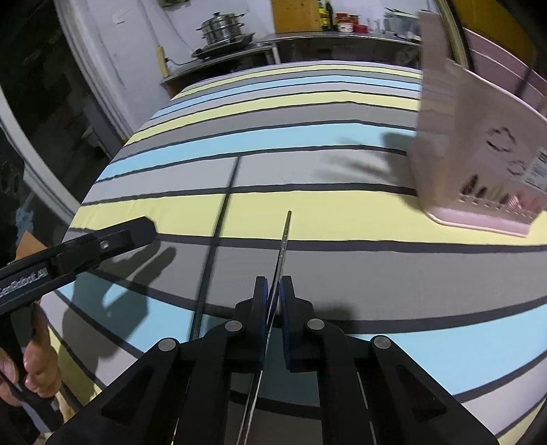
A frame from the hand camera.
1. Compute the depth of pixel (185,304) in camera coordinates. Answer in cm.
about 13.3 cm
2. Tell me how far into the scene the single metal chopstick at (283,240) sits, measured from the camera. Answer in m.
about 0.145 m
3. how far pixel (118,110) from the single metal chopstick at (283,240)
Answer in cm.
about 134.3 cm
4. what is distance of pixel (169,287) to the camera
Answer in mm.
about 144 mm
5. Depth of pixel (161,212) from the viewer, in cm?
about 19.6 cm
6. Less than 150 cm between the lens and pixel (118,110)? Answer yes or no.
yes
